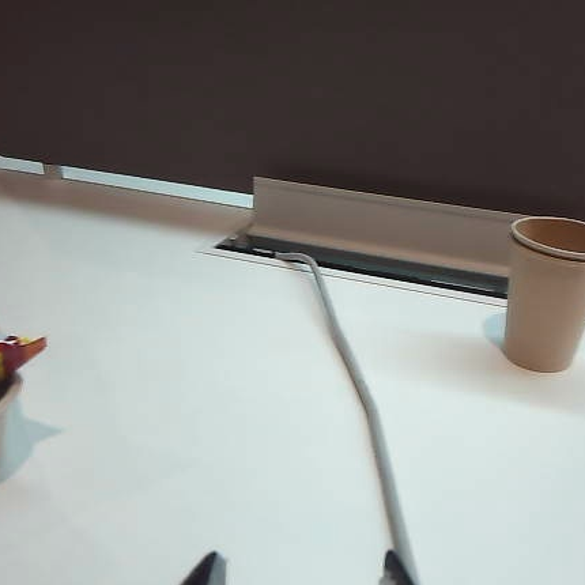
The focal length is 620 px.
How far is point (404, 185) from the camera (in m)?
0.68
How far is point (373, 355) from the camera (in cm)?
46.7
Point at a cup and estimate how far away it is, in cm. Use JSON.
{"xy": [562, 257], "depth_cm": 40.9}
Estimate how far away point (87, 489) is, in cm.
32.6
